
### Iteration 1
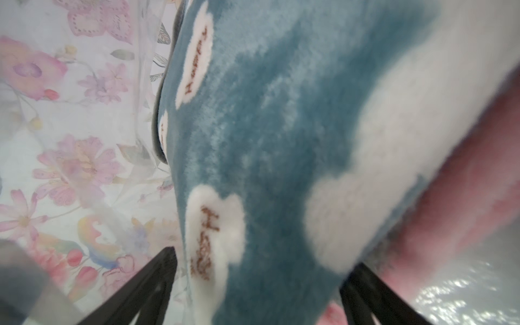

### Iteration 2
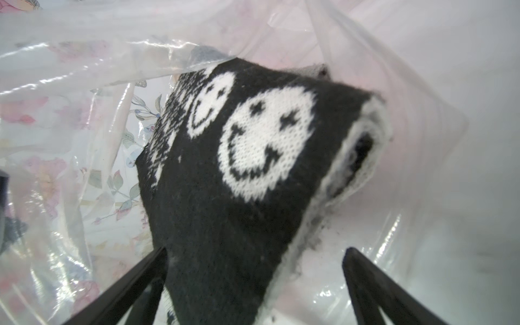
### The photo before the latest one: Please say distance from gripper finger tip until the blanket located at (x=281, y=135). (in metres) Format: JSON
{"estimate_m": 0.066}

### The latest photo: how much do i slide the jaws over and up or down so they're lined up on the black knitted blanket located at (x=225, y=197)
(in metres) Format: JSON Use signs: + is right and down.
{"right_m": -0.018, "down_m": -0.019}

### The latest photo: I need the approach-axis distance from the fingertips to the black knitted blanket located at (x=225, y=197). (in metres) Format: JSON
{"estimate_m": 0.023}

